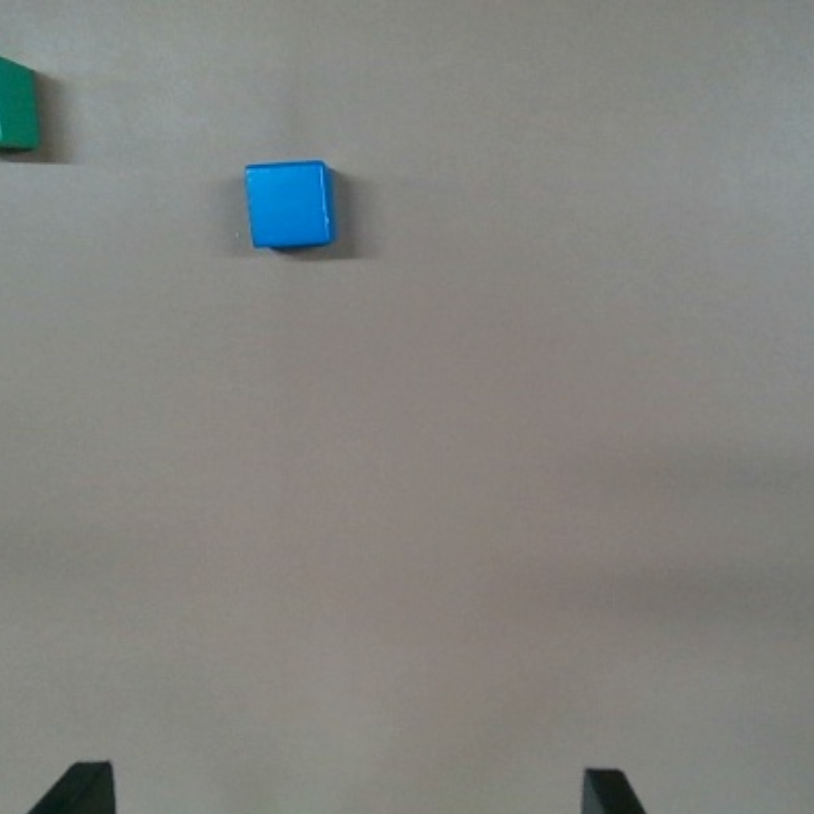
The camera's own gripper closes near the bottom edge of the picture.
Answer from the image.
(1) Aligning with the deep-blue cube near x=292, y=214. Lateral correction? Vertical correction? A rough figure will do.
Solution: left 60 mm / up 198 mm
(2) In the direction the fingers point, how far is the deep-blue cube near x=292, y=214 ahead of the jaws? A rough figure will do.
Solution: about 365 mm
